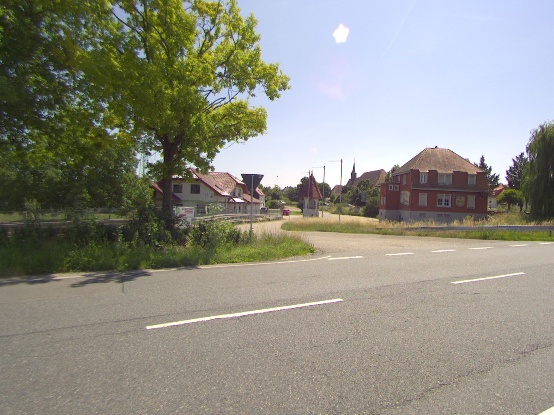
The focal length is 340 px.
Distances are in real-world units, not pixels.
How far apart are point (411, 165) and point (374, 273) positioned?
174ft

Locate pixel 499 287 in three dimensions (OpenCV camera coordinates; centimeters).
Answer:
(439, 153, 650)

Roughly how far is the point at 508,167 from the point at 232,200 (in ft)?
174

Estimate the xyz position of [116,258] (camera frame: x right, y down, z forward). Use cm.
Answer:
(-387, 119, 847)

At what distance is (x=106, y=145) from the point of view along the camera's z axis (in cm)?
1627

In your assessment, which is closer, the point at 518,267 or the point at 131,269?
the point at 131,269

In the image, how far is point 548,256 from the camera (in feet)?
35.1

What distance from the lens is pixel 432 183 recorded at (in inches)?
2166

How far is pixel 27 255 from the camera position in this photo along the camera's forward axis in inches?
307

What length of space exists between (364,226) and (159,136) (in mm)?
16285

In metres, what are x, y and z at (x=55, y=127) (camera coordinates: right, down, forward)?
(-9.29, -3.25, 14.83)

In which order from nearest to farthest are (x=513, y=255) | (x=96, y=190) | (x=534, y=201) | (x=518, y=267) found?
(x=518, y=267), (x=513, y=255), (x=96, y=190), (x=534, y=201)

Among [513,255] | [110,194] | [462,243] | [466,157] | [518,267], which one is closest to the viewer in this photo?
[518,267]

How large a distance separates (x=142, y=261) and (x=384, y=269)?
590 centimetres

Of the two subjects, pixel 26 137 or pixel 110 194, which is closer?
pixel 26 137

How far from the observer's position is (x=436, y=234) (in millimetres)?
20256

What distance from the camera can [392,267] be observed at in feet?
27.5

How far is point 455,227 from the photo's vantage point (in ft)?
69.4

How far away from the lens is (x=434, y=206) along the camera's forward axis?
182 ft

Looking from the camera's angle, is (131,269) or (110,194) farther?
(110,194)

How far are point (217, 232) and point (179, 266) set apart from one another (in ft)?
11.2

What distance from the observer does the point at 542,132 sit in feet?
148

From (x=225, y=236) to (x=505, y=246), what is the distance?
450 inches
